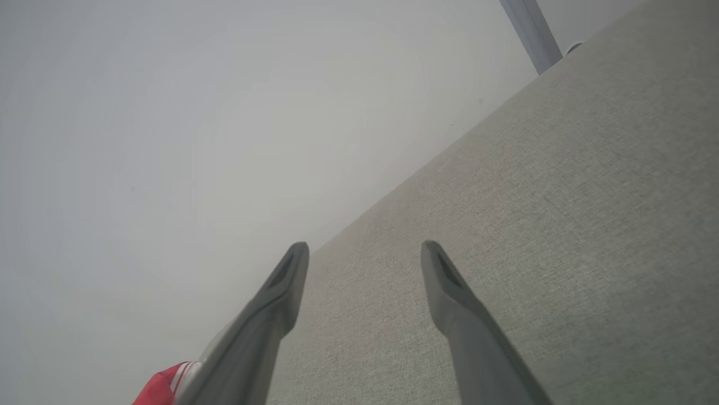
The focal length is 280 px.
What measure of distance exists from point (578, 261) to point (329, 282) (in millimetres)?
285

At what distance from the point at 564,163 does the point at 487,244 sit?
93mm

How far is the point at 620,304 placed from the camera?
5.71 inches

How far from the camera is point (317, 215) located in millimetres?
667

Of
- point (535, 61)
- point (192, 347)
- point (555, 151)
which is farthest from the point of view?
point (192, 347)

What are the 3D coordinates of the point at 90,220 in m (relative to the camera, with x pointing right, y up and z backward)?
(-0.668, -0.048, -0.669)

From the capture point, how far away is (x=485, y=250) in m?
0.227

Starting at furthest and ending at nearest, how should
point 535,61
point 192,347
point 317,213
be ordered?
1. point 192,347
2. point 317,213
3. point 535,61

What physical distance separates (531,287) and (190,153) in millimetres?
645

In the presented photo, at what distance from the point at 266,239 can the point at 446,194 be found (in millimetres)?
520

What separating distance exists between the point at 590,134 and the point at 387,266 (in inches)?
8.75

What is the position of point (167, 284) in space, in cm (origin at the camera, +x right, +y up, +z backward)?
(-54.3, -23.8, -77.7)

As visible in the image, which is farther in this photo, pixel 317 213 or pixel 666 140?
pixel 317 213

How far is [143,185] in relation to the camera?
24.67 inches

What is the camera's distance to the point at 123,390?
33.04 inches

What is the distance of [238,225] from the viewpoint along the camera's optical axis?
681 mm

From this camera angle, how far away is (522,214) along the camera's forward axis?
0.224 m

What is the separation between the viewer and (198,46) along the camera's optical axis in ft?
1.593

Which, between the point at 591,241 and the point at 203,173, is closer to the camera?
the point at 591,241

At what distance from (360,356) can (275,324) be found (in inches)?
8.12

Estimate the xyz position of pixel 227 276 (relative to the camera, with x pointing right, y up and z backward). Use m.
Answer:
(-0.361, -0.209, -0.764)

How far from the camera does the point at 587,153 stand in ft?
0.710

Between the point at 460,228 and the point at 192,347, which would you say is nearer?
the point at 460,228
